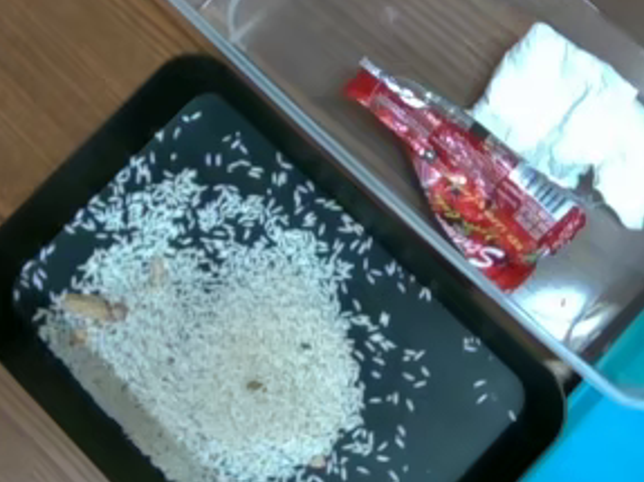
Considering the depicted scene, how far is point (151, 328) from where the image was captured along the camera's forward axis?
405 mm

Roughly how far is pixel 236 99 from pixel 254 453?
19.5 centimetres

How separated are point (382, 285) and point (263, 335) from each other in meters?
0.07

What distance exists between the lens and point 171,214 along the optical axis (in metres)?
0.41

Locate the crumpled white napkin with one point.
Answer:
(573,124)

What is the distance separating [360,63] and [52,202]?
18.9 centimetres

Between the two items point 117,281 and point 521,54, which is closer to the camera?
point 521,54

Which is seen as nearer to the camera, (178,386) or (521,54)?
(521,54)

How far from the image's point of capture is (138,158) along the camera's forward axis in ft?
1.36

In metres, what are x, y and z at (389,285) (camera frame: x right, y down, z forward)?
(0.037, 0.024, 0.400)

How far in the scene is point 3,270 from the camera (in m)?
0.41

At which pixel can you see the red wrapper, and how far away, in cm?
(467, 178), 36.7 cm

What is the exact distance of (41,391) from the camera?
40.0cm

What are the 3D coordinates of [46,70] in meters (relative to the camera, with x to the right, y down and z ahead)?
(-0.164, -0.102, 0.428)

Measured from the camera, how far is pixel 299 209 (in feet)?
1.33

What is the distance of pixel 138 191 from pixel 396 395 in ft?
0.60

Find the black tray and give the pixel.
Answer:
[5,276]

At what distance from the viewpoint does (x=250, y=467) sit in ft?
1.30

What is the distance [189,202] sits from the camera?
16.18 inches

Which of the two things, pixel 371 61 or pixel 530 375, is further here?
pixel 371 61
